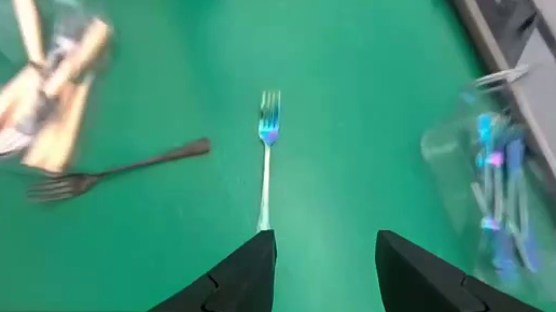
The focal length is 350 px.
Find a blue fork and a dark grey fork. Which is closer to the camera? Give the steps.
Blue fork: at (268, 118), depth ≈ 46.7 cm
Dark grey fork: at (60, 188), depth ≈ 40.7 cm
Comparison: 40.7 < 46.7
Closer to the camera: dark grey fork
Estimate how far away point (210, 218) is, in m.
0.422
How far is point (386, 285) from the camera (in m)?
0.096
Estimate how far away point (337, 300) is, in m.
0.418
